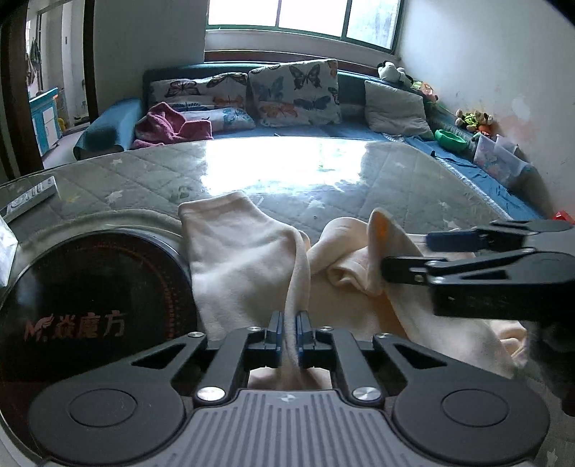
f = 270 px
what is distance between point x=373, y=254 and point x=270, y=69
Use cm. 169 cm
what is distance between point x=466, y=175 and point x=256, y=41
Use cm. 203 cm
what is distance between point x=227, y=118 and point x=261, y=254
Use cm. 136 cm
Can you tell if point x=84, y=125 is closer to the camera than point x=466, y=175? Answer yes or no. no
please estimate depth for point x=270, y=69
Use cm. 139 cm
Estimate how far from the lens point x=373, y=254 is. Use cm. 18 cm
